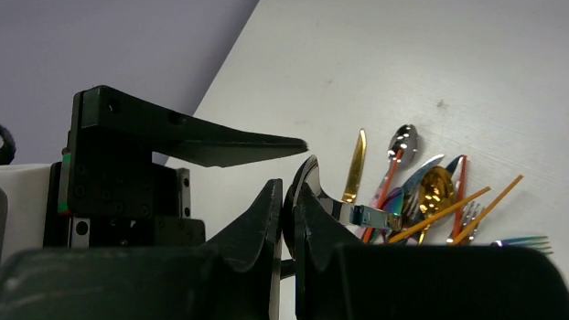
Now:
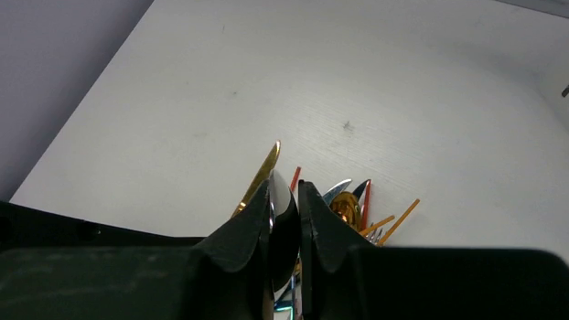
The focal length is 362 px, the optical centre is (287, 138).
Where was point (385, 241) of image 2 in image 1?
[484, 218]
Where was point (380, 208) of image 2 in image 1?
[477, 184]
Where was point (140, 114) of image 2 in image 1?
[249, 107]
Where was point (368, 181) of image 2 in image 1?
[461, 157]
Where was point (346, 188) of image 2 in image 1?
[438, 163]
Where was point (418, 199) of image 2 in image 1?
[521, 175]
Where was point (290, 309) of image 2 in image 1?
hidden
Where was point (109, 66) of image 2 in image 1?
[222, 68]
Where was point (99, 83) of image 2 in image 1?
[215, 84]
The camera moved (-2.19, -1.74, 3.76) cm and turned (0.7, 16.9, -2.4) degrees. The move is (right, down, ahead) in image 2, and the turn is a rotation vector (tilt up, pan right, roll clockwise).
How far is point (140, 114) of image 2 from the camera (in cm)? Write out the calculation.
Same point in image 1: (249, 107)
Lens distortion: small
With the camera's turn undone = (249, 107) rotated by (-0.7, -16.9, 2.4) degrees = (136, 105)
Parallax in y = 105 - 114 = -9 px, too small to triangulate
Estimated depth: about 61.8 cm
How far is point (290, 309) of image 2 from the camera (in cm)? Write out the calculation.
Same point in image 1: hidden, so can't triangulate
Estimated depth: about 43.9 cm
